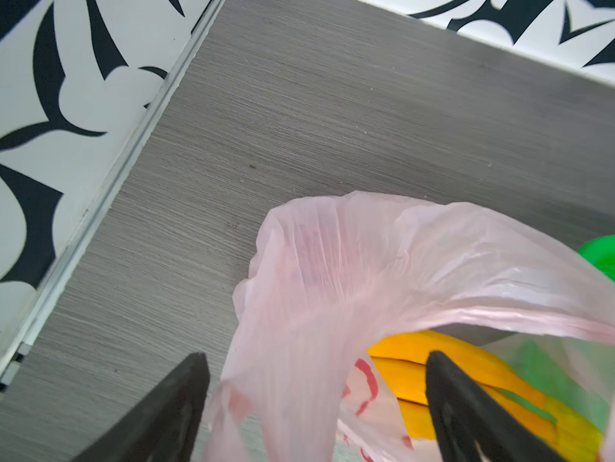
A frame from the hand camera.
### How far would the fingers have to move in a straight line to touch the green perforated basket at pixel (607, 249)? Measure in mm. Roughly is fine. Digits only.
320

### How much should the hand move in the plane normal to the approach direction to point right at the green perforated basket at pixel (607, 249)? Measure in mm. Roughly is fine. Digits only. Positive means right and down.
283, 45

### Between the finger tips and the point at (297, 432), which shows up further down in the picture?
the point at (297, 432)

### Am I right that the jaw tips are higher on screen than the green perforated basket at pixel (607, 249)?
no

